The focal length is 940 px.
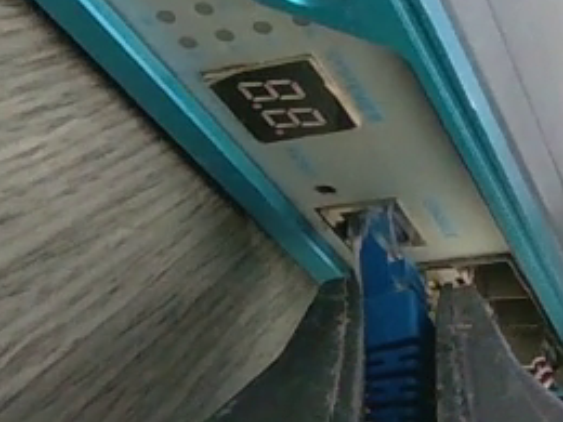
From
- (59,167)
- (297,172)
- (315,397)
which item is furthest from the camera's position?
(297,172)

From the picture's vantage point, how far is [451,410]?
9.3 cm

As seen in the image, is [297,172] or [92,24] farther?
[297,172]

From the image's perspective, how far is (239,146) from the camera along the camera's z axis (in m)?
0.135

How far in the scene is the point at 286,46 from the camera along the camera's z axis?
0.115 m

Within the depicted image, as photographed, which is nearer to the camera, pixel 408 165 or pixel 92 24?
pixel 92 24

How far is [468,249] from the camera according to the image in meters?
0.152

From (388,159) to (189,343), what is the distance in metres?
0.038

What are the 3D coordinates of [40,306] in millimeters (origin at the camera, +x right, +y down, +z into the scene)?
(-26, 11, 110)

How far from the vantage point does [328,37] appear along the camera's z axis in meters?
0.112

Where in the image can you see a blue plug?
(393, 330)

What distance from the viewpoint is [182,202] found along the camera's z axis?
138 millimetres

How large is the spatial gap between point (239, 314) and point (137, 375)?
28 mm

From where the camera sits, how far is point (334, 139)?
0.131 metres

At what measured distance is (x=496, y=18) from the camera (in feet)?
0.436

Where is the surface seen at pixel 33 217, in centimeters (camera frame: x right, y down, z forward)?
(-2.7, 0.1, 11.1)

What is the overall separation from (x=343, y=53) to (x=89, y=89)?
0.106 ft

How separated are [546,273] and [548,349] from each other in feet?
0.077
